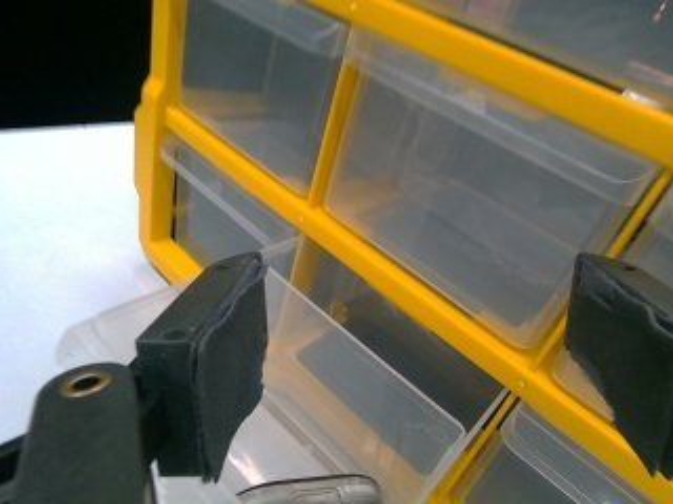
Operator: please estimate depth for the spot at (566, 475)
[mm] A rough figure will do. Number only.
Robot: 156
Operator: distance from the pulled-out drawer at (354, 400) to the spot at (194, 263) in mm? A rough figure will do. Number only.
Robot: 171
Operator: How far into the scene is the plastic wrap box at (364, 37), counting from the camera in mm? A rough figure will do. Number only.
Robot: no plastic wrap box in this image
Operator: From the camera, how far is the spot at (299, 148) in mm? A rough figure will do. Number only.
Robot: 218
